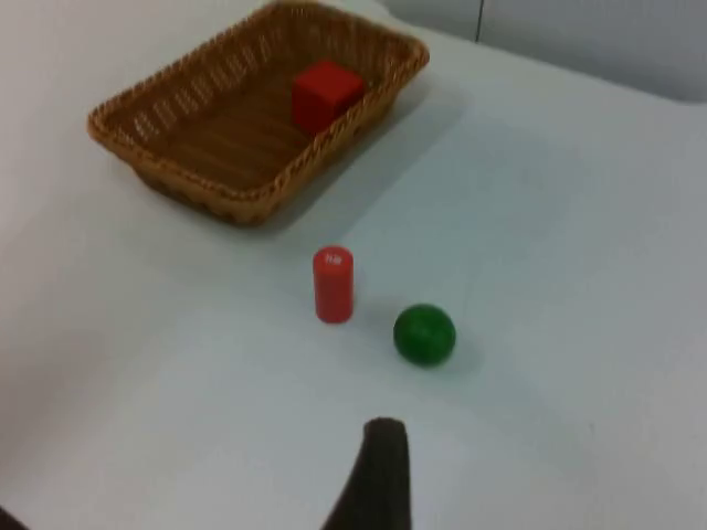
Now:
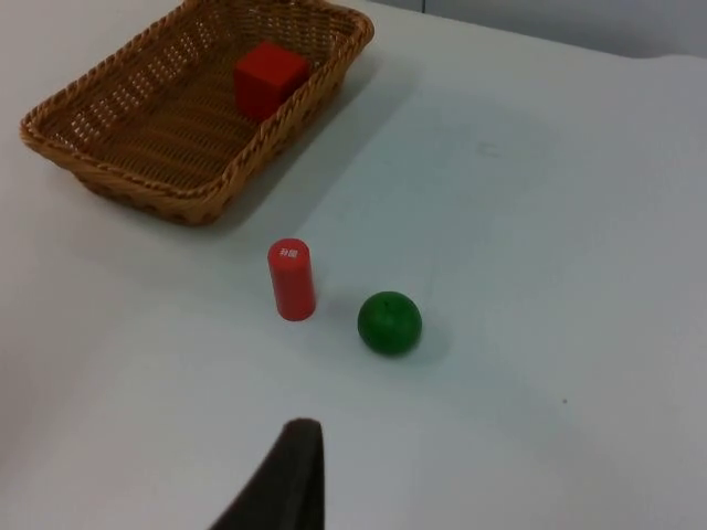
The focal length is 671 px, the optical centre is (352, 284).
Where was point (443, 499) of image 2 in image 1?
[465, 508]
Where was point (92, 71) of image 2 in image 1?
[157, 73]
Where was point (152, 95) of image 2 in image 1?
[212, 101]
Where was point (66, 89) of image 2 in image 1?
[133, 89]
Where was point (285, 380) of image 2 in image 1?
[319, 380]
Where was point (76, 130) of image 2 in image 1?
[138, 128]
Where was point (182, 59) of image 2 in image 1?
[242, 69]
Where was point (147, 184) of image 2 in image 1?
[203, 184]
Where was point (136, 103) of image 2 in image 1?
[196, 107]
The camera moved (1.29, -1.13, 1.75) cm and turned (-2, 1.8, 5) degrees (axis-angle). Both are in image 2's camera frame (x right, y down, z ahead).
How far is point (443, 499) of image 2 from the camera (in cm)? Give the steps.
Same point in image 1: (465, 508)
Lens distortion: small
Corrected for the turn = (465, 508) rotated by (2, -1.8, -5) degrees = (460, 472)
Shift in y = 472 - 499 = -27 px
Pixels from centre = 472 - 284 = 188 px
Depth = (focal length × move down - pixels from centre × move ahead) / shift = (671 × (-1.13) - 188 × 1.75) / (-27) = (-758.23 - 329) / (-27) = -1087.23 / (-27) = 40.3 cm
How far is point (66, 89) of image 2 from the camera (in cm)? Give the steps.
Same point in image 1: (133, 89)
Lens distortion: small
Corrected for the turn = (133, 89) rotated by (2, -1.8, -5) degrees = (89, 82)
Shift in x = 89 - 66 = 23 px
Pixels from centre = 89 - 352 = -263 px
Depth = (focal length × move right - pixels from centre × move ahead) / shift = (671 × 1.29 - (-263) × 1.75) / 23 = (865.59 - (-460.25)) / 23 = 1325.84 / 23 = 57.6 cm
